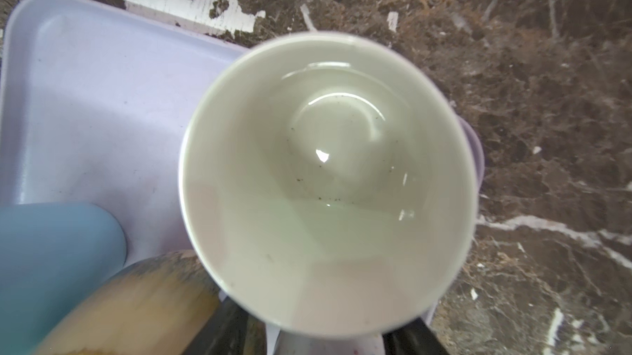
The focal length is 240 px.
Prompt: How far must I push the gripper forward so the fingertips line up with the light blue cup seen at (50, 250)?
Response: Roughly 1.3 inches

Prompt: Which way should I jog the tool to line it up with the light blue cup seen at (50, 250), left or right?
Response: Left

